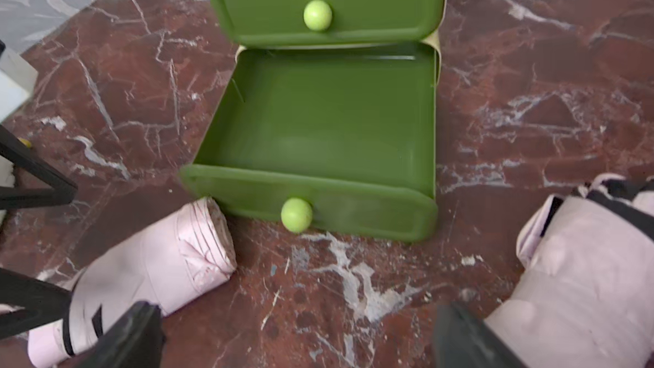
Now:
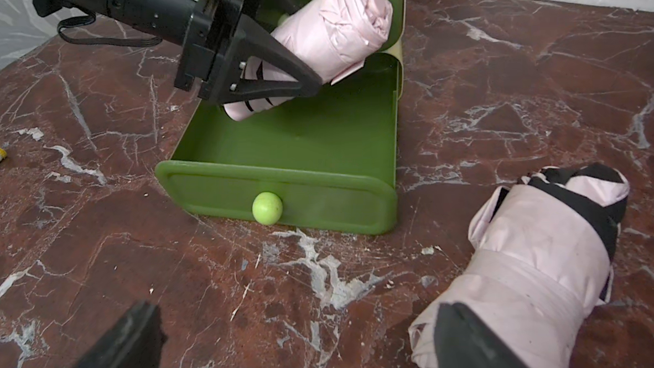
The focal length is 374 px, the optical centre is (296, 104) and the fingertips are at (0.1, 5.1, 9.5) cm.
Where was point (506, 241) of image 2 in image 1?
[563, 265]
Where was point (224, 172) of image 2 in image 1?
[251, 178]
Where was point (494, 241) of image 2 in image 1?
[548, 263]
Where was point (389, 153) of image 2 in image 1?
[427, 159]
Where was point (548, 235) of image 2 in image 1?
[613, 262]
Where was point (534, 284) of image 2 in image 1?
[597, 318]
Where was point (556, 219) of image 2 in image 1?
[623, 243]
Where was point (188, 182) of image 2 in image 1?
[213, 184]
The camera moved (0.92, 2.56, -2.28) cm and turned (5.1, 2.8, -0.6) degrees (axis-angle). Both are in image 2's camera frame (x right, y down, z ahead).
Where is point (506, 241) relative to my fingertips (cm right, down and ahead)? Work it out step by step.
Match in image 1: (563, 265)
Lens distortion: small
With the camera's turn undone = (563, 265) rotated by (-5.1, -2.8, 0.6) degrees = (545, 303)
Parallax in y = 303 - 241 = 62 px
Pixels from centre = 303 - 104 = 199 px
Depth = (focal length * move down - pixels from centre * move ahead) / parallax = (374 * 2.56 - 199 * (-2.28)) / 62 = (957.44 - (-453.72)) / 62 = 1411.16 / 62 = 22.8 cm
Right of the camera ~ 12.9 cm
Down from the camera ~ 7.8 cm
Offset = (right, down, depth) - fingertips = (12.9, 7.8, 22.8) - (0.1, 5.1, 9.5) = (12.8, 2.7, 13.3) cm
Between the fingers? no
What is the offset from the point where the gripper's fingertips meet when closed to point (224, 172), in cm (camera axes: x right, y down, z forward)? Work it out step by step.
Match in image 1: (251, 178)
Lens distortion: small
With the camera's turn undone = (251, 178) rotated by (-5.1, -2.8, 0.6) degrees = (230, 213)
Parallax in y = 213 - 172 = 41 px
Pixels from centre = 213 - 104 = 109 px
Depth = (focal length * move down - pixels from centre * move ahead) / parallax = (374 * 2.56 - 109 * (-2.28)) / 41 = (957.44 - (-248.52)) / 41 = 1205.96 / 41 = 29.4 cm
Right of the camera ~ -5.7 cm
Down from the camera ~ 5.1 cm
Offset = (right, down, depth) - fingertips = (-5.7, 5.1, 29.4) - (0.1, 5.1, 9.5) = (-5.8, 0.0, 19.9) cm
Between the fingers? no
